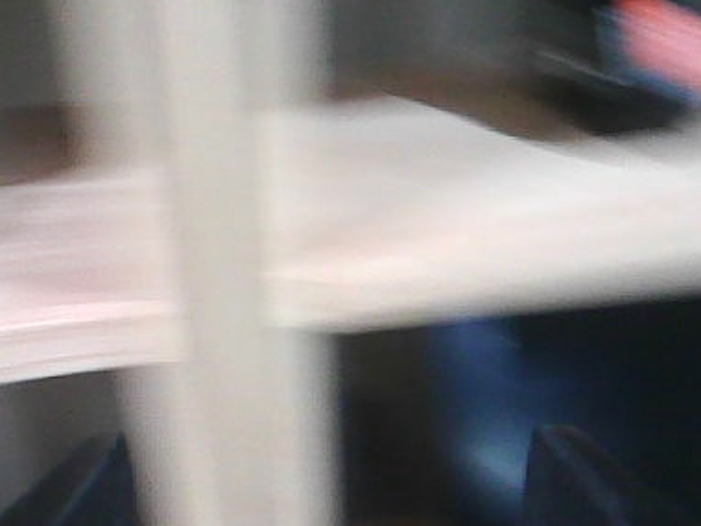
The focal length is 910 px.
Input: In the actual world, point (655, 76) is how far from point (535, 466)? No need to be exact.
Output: Roughly 31 cm.
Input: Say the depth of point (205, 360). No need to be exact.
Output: Roughly 25 cm.
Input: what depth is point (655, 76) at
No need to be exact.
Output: Roughly 39 cm.
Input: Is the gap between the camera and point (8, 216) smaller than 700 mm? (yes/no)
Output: Yes.
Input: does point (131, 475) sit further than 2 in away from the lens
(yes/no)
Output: Yes.
